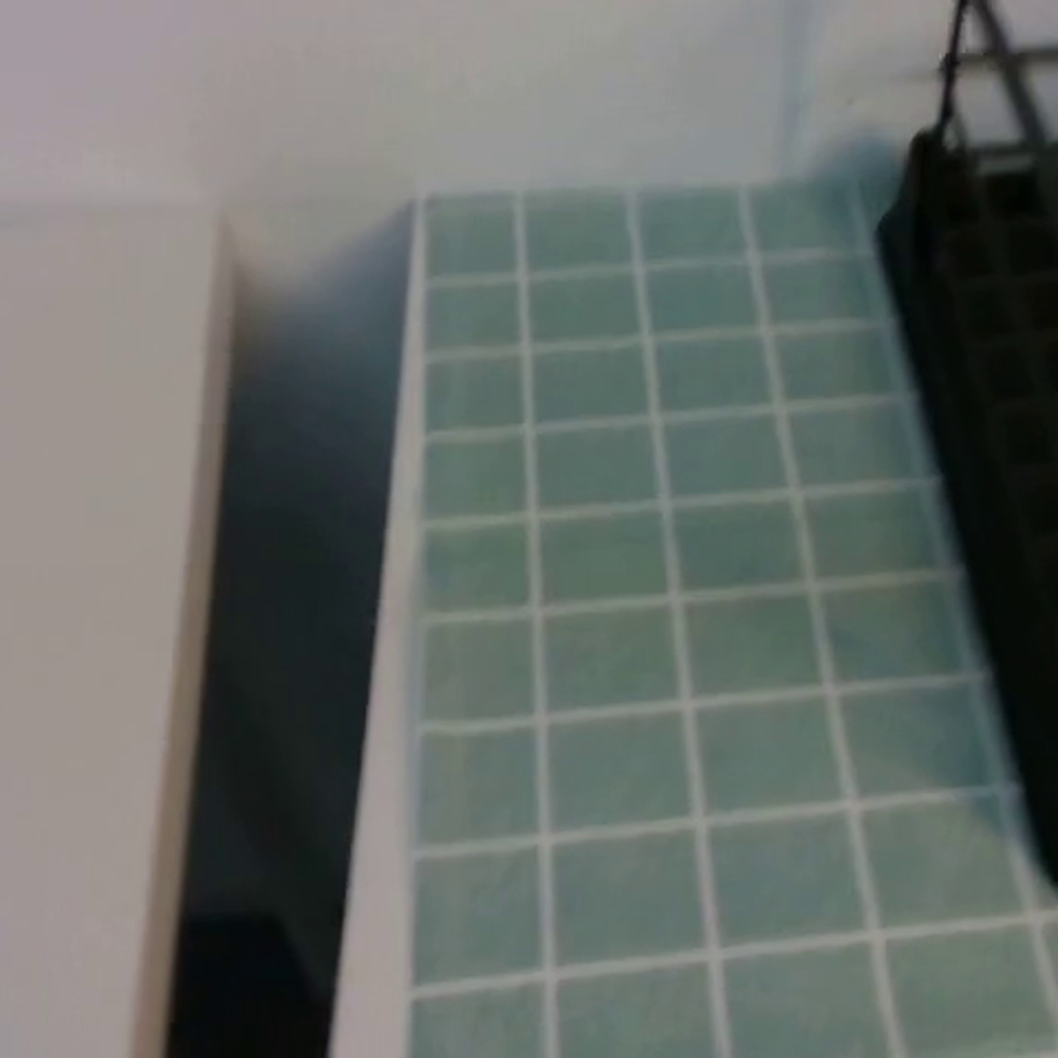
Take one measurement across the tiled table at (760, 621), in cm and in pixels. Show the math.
Actual size ≈ 20.4 cm
Edges: (417, 621), (970, 621)
Apparent size = 970 - 417 = 553 px
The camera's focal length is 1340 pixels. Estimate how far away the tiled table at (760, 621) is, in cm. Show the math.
Depth = focal length · actual size / apparent size = 1340 · 20.4 / 553 = 49.4 cm
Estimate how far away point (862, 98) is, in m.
0.622
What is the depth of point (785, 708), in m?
0.472
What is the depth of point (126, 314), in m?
0.597
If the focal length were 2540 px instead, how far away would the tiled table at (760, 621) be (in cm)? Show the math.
Depth = focal length · actual size / apparent size = 2540 · 20.4 / 553 = 93.7 cm
